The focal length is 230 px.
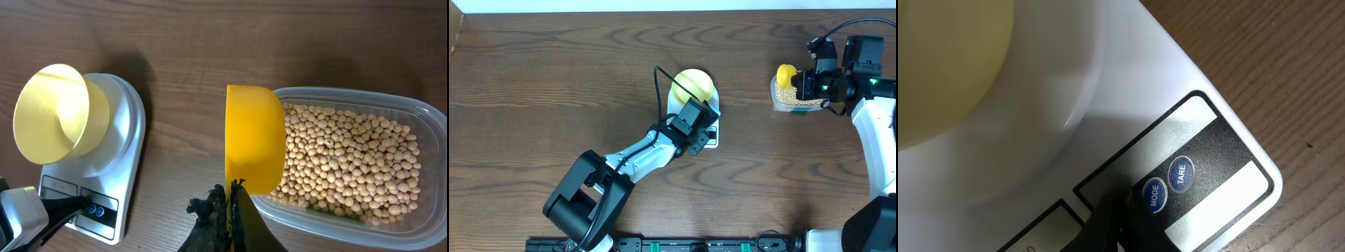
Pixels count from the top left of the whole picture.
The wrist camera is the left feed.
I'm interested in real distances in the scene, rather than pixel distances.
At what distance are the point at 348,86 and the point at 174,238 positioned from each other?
277 mm

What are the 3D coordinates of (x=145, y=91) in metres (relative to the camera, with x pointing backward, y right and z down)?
(-0.329, -0.110, -0.049)

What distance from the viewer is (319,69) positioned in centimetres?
26.5

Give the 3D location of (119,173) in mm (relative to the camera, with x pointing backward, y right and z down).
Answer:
(-295, -134, 63)

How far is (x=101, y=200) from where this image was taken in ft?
0.981

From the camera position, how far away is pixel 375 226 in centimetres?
18.2

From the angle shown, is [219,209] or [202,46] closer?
[219,209]

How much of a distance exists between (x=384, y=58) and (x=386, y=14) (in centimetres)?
5.2

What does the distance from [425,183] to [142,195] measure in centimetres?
30.2

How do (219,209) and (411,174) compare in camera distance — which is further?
(411,174)

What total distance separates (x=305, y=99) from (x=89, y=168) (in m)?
0.278

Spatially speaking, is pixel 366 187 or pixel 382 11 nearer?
pixel 366 187

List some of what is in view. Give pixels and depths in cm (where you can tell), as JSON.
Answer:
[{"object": "yellow scoop", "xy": [254, 137]}, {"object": "beans", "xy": [349, 161], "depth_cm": 19.5}, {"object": "clear container", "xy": [328, 223]}]

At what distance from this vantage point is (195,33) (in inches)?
12.60

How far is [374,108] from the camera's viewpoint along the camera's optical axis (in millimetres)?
194

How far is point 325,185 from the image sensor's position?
7.76 inches

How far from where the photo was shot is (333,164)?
19.7 centimetres

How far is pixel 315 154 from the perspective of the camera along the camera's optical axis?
0.677 feet
